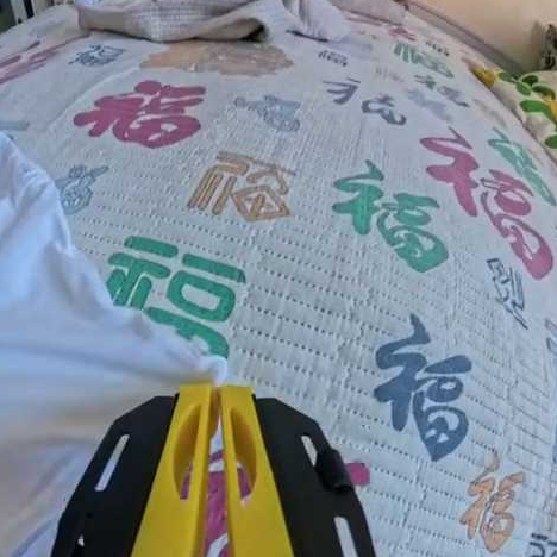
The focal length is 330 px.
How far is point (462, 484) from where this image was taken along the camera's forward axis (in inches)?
8.01

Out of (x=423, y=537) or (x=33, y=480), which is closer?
(x=33, y=480)

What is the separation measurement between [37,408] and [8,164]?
0.25 metres

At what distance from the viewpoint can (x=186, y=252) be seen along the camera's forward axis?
9.51 inches

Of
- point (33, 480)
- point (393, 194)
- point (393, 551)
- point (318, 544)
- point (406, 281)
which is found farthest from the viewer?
point (393, 194)

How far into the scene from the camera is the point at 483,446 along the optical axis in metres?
0.22

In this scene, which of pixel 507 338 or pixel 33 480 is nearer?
pixel 33 480

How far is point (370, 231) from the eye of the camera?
11.69 inches

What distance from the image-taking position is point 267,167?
1.040ft

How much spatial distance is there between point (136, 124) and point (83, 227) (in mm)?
156

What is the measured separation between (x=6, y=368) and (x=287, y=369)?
0.615 ft

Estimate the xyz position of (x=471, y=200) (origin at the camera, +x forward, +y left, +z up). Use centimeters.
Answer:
(39.5, -23.9, 11.0)

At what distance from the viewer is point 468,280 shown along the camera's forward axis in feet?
1.00

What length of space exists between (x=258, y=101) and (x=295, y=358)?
1.049 feet

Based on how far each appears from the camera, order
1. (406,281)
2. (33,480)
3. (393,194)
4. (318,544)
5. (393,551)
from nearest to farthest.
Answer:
(318,544), (33,480), (393,551), (406,281), (393,194)

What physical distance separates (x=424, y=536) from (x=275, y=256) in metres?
0.23

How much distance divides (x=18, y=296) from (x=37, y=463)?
0.388ft

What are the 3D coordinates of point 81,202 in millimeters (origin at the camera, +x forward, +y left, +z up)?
(255, 159, 74)

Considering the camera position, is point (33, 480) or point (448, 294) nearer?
point (33, 480)

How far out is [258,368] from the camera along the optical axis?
21.0 cm

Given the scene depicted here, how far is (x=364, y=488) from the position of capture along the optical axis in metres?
0.18

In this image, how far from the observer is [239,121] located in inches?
14.14

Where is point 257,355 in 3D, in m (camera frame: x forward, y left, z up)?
(0.214, 0.013, -0.049)
